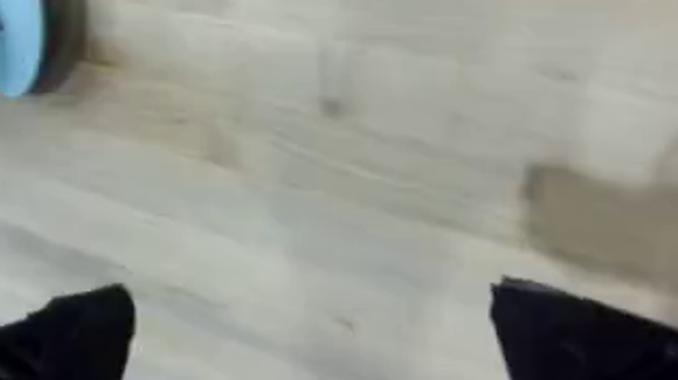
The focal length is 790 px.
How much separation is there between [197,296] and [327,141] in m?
0.148

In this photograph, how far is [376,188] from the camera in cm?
46.2

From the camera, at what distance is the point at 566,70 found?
1.334ft

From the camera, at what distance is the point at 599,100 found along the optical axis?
1.316ft

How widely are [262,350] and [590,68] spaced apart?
10.48 inches

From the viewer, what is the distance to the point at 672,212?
1.284ft

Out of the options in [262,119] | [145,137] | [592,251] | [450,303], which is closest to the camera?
[592,251]

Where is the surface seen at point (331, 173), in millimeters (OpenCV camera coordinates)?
(-5, -9, 475)

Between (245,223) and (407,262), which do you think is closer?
(407,262)

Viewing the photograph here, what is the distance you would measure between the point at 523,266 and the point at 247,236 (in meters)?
0.178

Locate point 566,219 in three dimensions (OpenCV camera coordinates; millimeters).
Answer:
(118, 16, 415)

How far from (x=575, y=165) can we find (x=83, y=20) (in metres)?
0.344

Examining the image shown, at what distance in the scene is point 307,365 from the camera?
0.498 m

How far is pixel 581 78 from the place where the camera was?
0.404m

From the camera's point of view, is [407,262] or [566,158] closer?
[566,158]

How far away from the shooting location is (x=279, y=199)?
49.4 cm

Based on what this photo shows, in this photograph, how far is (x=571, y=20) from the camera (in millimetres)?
403

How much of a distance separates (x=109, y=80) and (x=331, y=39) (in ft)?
0.573

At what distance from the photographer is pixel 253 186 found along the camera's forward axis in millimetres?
501

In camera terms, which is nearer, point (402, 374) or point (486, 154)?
point (486, 154)

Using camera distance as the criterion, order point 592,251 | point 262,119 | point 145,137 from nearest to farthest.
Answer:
point 592,251 → point 262,119 → point 145,137

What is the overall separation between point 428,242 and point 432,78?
0.300ft

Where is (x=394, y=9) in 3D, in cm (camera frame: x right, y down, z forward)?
(3.0, -9.9, 44.5)
